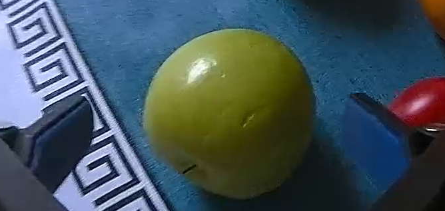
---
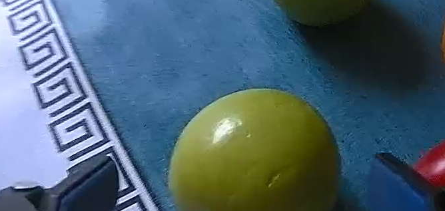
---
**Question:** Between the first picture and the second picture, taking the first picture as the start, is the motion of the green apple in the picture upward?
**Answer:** No.

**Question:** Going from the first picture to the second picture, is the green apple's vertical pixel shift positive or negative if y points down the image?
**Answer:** Positive.

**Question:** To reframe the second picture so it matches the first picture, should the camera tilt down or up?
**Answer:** Down.

